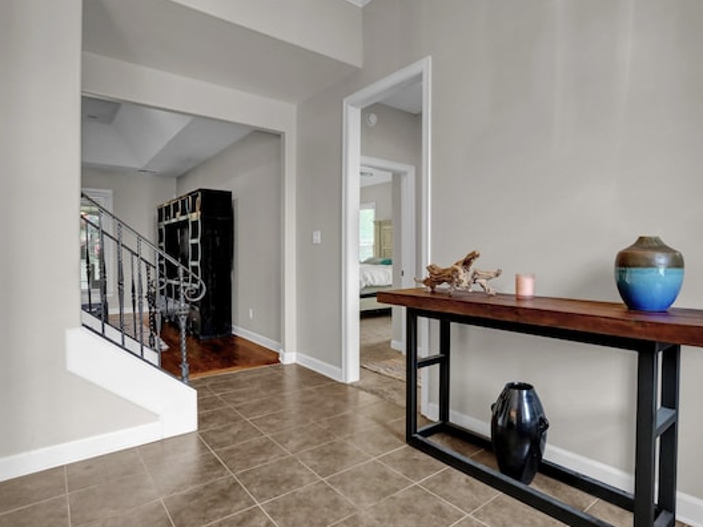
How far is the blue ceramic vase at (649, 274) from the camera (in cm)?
149.7
